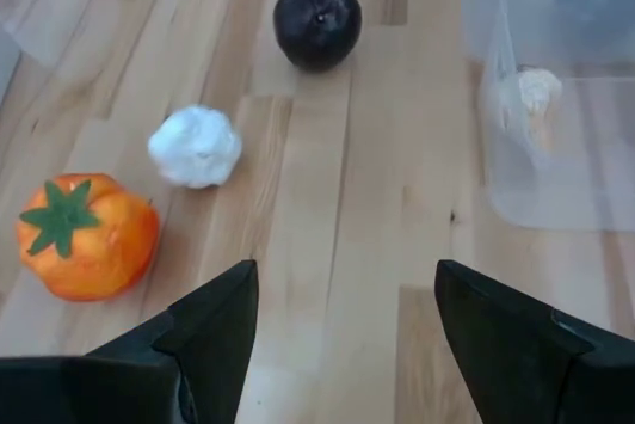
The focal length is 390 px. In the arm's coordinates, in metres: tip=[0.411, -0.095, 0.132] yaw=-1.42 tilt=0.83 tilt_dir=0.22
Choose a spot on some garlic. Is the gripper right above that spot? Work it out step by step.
Garlic: at (195, 143)
Spot straight below the gripper: (346, 349)
Offset right in the picture ≈ -0.092 m
Offset up in the picture ≈ 0.120 m
Picture right, in the arm's axes = (cos(yaw), sin(yaw)) = (cos(-1.42), sin(-1.42)) = (0.150, -0.989)
Picture up, in the arm's axes = (-sin(yaw), cos(yaw)) = (0.989, 0.150)
Move = offset right × picture right + offset up × picture up = -0.092 × (0.150, -0.989) + 0.120 × (0.989, 0.150) = (0.105, 0.109) m
Target = tip + move = (0.411, -0.095) + (0.105, 0.109) = (0.516, 0.014) m
Distance to move = √(0.105² + 0.109²) = 0.151 m
Lined up (within 0.02 m)? 0.151 ≥ 0.02, so no
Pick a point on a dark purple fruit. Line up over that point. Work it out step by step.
Dark purple fruit: at (316, 18)
Spot straight below the gripper: (346, 349)
Offset right in the picture ≈ -0.012 m
Offset up in the picture ≈ 0.217 m
Picture right, in the arm's axes = (cos(yaw), sin(yaw)) = (cos(-1.42), sin(-1.42)) = (0.150, -0.989)
Picture up, in the arm's axes = (-sin(yaw), cos(yaw)) = (0.989, 0.150)
Move = offset right × picture right + offset up × picture up = -0.012 × (0.150, -0.989) + 0.217 × (0.989, 0.150) = (0.213, 0.044) m
Target = tip + move = (0.411, -0.095) + (0.213, 0.044) = (0.624, -0.051) m
Distance to move = √(0.213² + 0.044²) = 0.217 m
Lined up already (within 0.02 m)? 0.217 ≥ 0.02, so no
